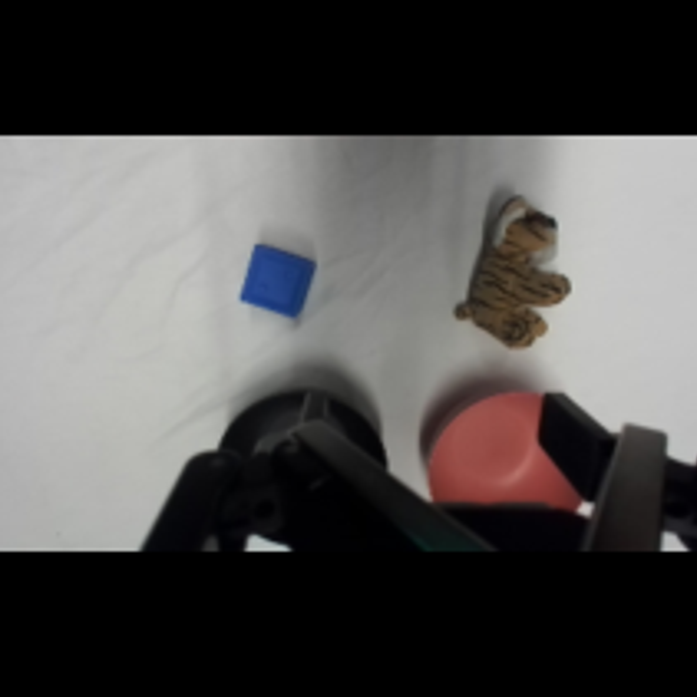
I want to know how far the surface at <516, 417> is from the camera. Measure in cm.
=> 44.6 centimetres
I want to know how far the surface at <483, 328> is from the camera. Measure in cm.
=> 40.2 centimetres
I want to know how far the surface at <189, 189> is from the camera. Measure in cm.
=> 40.6 centimetres
I want to know how far the surface at <407, 229> is from the camera. Measure in cm.
=> 41.8 centimetres
